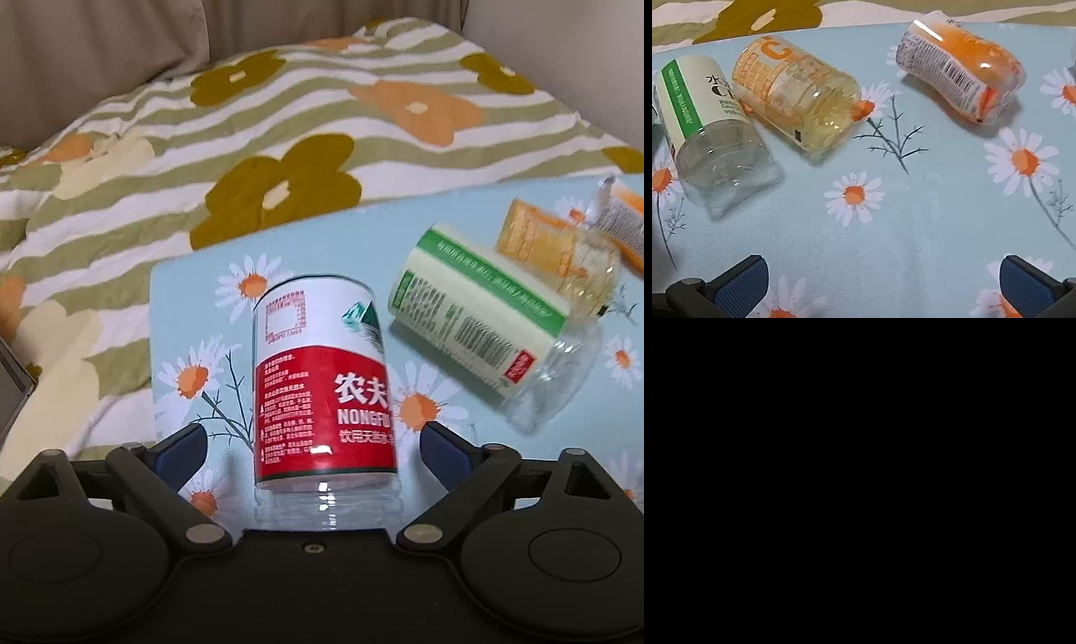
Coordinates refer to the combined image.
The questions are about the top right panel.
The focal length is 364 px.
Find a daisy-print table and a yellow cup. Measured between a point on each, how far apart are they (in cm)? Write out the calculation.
Daisy-print table: at (924, 215), depth: about 24.5 cm
Yellow cup: at (793, 93), depth: about 22.8 cm
Difference in the image plane: about 11.8 cm
Depth difference = 24.5 - 22.8 = 1.7 cm
Total distance = sqrt(difference in the image plane^2 + depth difference^2) = sqrt(11.8^2 + 1.7^2) = 11.9 cm
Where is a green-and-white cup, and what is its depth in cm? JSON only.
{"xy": [706, 127], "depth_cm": 20.7}
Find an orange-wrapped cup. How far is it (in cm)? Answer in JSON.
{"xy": [961, 69], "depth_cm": 24.0}
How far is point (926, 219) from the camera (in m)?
0.244
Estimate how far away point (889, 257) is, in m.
0.232
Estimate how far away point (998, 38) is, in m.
0.327
